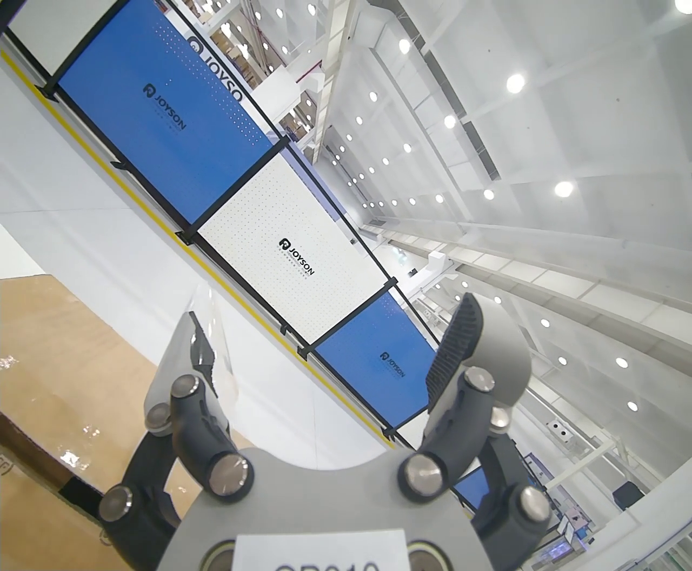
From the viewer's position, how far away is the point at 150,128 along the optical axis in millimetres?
1890

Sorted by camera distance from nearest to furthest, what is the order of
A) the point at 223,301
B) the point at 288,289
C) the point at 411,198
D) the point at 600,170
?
the point at 223,301 < the point at 288,289 < the point at 600,170 < the point at 411,198

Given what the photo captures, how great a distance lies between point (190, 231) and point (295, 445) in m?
1.776

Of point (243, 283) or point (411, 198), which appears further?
point (411, 198)

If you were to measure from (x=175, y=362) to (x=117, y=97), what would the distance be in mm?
2736

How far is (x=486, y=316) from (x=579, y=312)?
6.795 m

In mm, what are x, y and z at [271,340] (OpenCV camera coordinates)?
(-550, 465, 2110)

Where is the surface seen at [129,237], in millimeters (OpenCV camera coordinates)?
(-1264, -278, 1537)

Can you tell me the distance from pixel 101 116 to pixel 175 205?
2.748 ft

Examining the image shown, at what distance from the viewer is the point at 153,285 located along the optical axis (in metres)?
1.440

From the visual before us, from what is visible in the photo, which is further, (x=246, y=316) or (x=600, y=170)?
(x=600, y=170)

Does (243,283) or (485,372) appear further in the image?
(243,283)

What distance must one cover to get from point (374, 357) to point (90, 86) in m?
3.267

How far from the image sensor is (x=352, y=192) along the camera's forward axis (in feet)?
24.330

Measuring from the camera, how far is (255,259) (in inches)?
88.75

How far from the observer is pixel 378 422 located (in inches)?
110.81

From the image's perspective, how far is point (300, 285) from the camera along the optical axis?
236.3 cm

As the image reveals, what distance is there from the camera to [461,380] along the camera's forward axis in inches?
3.02

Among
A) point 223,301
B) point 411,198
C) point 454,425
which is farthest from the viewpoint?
point 411,198

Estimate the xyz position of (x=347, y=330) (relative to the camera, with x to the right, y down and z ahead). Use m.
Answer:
(0.072, 0.457, 2.539)

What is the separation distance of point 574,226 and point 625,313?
167.3 cm

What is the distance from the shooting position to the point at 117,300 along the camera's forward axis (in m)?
1.190

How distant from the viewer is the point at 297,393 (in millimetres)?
1903
